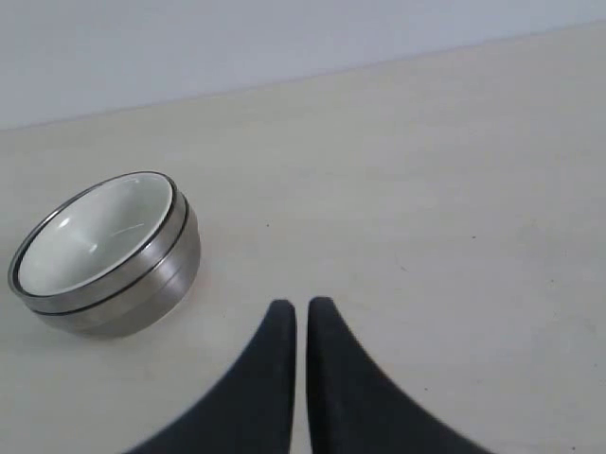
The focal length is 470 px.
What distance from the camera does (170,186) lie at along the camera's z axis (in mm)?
371

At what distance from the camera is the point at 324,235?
1.300 ft

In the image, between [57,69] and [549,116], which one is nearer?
[549,116]

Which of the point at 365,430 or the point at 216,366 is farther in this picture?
the point at 216,366

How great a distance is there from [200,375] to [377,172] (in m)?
0.24

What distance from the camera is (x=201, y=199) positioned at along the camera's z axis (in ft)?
1.65

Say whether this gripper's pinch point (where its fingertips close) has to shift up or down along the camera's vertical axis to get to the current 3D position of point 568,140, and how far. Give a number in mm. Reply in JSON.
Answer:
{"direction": "up", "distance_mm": 89}

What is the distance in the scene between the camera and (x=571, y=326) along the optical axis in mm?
271

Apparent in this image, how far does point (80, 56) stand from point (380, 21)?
449 millimetres

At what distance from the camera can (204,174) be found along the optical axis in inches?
21.26

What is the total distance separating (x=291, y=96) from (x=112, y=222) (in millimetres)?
315

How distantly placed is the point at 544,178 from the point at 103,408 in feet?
1.22

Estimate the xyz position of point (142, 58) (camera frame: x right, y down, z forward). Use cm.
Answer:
(-23.3, -22.0, 68.8)

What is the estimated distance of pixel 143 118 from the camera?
0.73 meters

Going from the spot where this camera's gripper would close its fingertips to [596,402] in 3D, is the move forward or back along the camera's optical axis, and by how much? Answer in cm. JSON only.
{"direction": "forward", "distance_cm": 11.6}

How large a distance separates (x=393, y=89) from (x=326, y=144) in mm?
120

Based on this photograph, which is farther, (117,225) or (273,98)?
(273,98)

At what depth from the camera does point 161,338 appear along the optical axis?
365 millimetres

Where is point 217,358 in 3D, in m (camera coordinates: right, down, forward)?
(-0.060, 0.107, 0.332)

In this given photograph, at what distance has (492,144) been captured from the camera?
42.3 cm

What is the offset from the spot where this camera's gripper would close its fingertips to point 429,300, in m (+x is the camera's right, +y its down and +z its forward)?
(0.086, 0.030, 0.195)

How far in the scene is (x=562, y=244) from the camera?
317mm

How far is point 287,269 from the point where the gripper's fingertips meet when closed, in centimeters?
26.0

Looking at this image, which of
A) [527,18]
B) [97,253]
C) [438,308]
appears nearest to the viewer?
[438,308]

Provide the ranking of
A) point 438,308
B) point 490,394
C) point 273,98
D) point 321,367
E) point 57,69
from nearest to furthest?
point 321,367
point 490,394
point 438,308
point 273,98
point 57,69

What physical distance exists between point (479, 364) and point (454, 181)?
17.4 centimetres

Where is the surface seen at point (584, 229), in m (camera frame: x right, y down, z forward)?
(0.193, 0.015, 0.321)
